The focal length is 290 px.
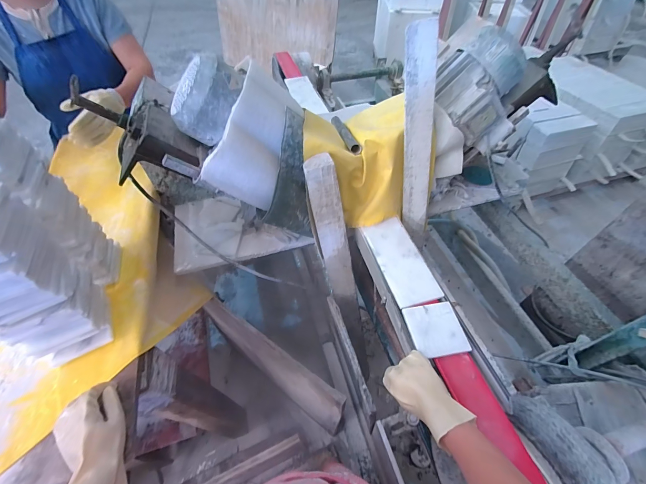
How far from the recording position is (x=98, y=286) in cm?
58.8

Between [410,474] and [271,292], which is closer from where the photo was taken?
[410,474]

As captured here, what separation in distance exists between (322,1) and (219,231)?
217.8cm

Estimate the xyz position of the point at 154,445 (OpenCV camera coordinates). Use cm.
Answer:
(-49.0, 59.3, 85.9)

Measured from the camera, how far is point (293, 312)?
1.45 m

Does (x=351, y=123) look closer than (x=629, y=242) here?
Yes

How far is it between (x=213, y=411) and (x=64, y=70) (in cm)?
107.4

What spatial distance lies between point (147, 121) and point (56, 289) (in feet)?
1.11

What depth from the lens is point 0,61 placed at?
33.15 inches

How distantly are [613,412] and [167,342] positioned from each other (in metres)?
1.30

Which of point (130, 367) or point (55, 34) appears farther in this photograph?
point (55, 34)

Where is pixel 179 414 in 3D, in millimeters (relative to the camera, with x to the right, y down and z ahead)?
(-336, 405, 691)

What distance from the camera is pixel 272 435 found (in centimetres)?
113.3

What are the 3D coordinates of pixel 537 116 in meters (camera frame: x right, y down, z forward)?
(1.032, -0.604, 1.418)

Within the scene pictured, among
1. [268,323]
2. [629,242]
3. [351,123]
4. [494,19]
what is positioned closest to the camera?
[351,123]

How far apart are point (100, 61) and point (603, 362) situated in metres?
1.69

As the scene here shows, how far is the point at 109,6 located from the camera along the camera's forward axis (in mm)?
879

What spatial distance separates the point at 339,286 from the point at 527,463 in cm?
50.8

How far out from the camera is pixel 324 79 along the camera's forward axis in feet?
5.22

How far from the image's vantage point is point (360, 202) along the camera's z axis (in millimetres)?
746

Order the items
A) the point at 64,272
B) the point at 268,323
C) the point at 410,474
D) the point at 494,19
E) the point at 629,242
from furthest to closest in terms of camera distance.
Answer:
the point at 494,19
the point at 268,323
the point at 410,474
the point at 629,242
the point at 64,272

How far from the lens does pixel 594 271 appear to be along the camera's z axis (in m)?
1.10

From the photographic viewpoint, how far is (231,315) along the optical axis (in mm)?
789
